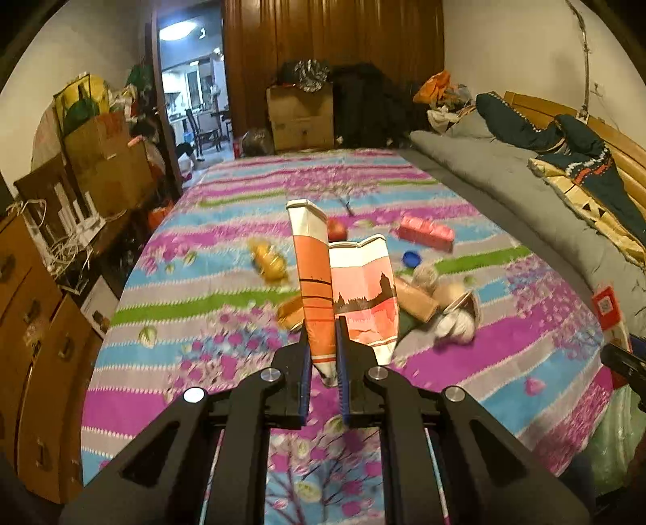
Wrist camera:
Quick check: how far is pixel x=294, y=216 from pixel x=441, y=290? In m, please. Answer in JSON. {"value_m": 0.319}
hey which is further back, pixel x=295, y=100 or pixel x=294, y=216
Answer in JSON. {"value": "pixel x=295, y=100"}
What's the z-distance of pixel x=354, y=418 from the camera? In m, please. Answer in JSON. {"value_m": 0.066}
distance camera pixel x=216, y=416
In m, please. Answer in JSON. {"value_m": 0.061}
